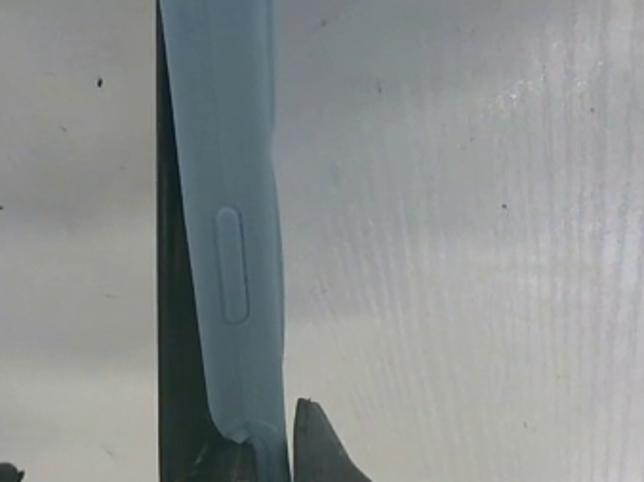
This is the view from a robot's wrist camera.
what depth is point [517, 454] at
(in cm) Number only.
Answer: 24.8
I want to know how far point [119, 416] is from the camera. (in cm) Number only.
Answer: 28.7
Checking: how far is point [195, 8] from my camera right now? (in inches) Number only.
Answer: 3.5
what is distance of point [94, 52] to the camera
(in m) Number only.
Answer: 0.181
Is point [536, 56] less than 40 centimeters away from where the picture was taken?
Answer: yes
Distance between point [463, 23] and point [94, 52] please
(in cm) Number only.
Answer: 8.7
